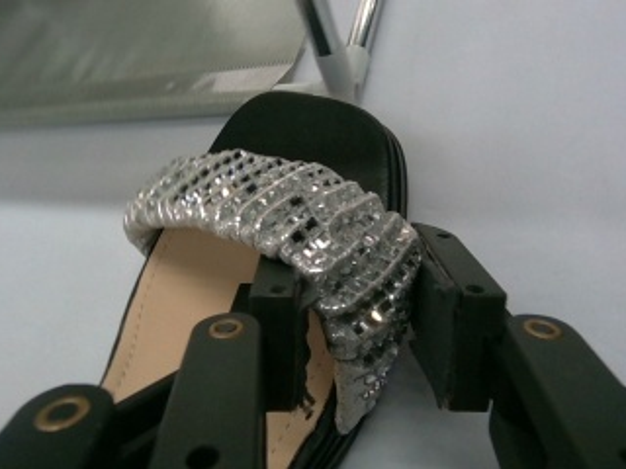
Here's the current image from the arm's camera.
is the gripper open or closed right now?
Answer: partly open, around the strap
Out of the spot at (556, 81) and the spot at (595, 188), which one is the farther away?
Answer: the spot at (556, 81)
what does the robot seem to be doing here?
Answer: it seems to be gripping a sandal by its strap, maybe to pick it up or move it.
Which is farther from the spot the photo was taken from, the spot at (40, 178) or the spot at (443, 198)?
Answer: the spot at (40, 178)
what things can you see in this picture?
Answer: there's a sandal with a sparkly silver strap, a black gripper, some shiny metal rods and a greyish sheet-like thing on a pale surface.
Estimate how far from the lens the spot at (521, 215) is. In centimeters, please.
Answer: 12.7 centimetres
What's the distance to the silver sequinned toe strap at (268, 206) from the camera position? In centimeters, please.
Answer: 8.4 centimetres
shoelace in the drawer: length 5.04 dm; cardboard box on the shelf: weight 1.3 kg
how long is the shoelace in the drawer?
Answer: the shoelace in the drawer is 5.04 dm long.
